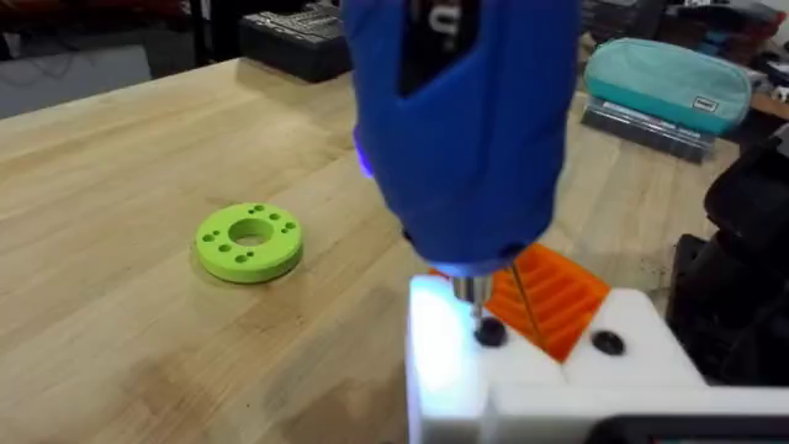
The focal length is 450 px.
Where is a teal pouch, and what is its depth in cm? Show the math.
Position in the image: (681, 85)
Endpoints: (659, 116), (680, 47)
Apparent size = sqrt((680 - 659)**2 + (116 - 47)**2) = 72 px
Real size ~ 10.9 cm
Distance from the camera = focal length * real size / apparent size = 450 * 10.9 / 72 = 68.1 cm
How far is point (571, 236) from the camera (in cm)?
49.1
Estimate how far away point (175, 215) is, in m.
0.423
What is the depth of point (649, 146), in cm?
70.6
